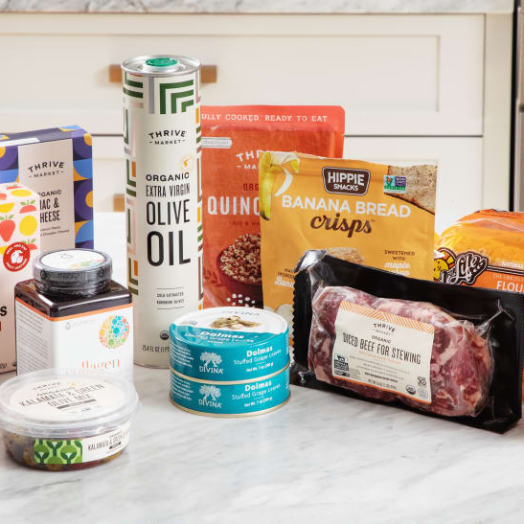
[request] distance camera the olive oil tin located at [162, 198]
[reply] approx. 141 centimeters
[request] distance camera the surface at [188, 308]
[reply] approx. 144 centimeters
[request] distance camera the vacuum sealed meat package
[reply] approx. 133 centimeters
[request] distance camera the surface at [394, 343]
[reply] approx. 134 centimeters
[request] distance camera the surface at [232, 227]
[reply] approx. 152 centimeters
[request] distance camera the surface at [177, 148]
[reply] approx. 140 centimeters
